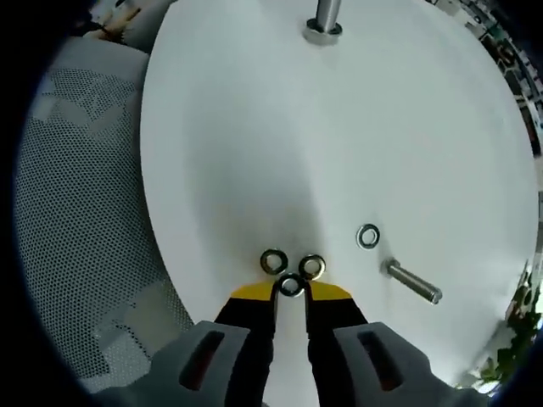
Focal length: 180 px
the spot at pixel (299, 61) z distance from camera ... 12.3 centimeters
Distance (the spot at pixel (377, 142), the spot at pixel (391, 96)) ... 5.6 centimeters
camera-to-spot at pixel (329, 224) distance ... 12.2 centimeters
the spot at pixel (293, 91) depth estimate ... 12.3 centimeters
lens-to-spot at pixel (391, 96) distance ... 12.2 centimeters
